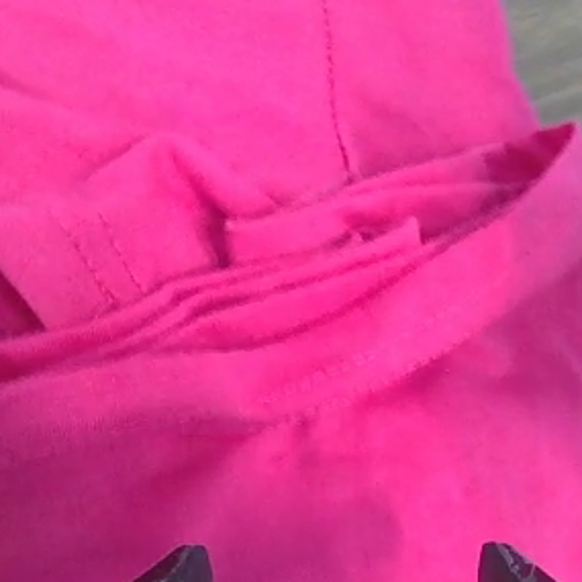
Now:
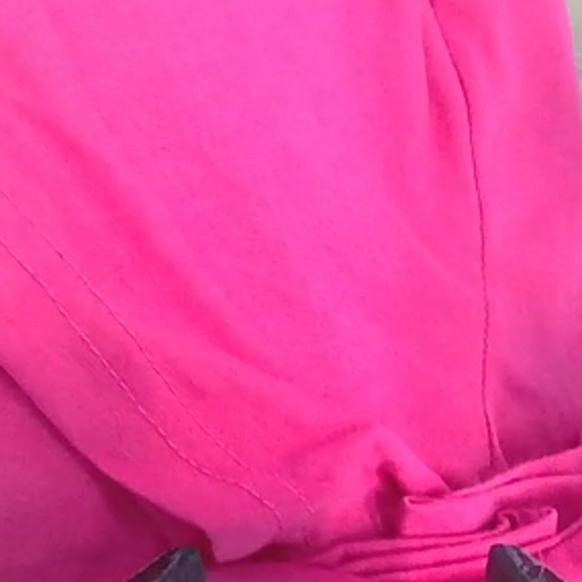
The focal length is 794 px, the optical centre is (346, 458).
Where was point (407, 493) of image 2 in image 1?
[230, 215]
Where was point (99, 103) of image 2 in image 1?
out of view
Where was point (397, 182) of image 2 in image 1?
out of view
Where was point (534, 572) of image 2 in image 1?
on the gripper
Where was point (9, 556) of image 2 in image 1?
out of view
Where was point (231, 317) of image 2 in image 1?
out of view
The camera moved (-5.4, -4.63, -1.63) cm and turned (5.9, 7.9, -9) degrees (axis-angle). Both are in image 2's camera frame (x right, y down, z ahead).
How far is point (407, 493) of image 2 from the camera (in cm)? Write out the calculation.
Same point in image 1: (230, 215)
Lens distortion: small
Without the rotation = (230, 215) rotated by (-5.9, -7.9, 9) degrees = (154, 273)
Parallax in x = 154 - 407 = -253 px
Pixels from centre = 154 - 346 = -192 px
Depth = (focal length * move right - pixels from centre * move ahead) / parallax = (794 * (-5.4) - (-192) * (-1.63)) / (-253) = (-4287.6 - 312.96) / (-253) = -4600.56 / (-253) = 18.2 cm
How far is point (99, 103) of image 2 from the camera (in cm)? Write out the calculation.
Same point in image 1: out of view, so can't triangulate
Depth ≈ 15.4 cm
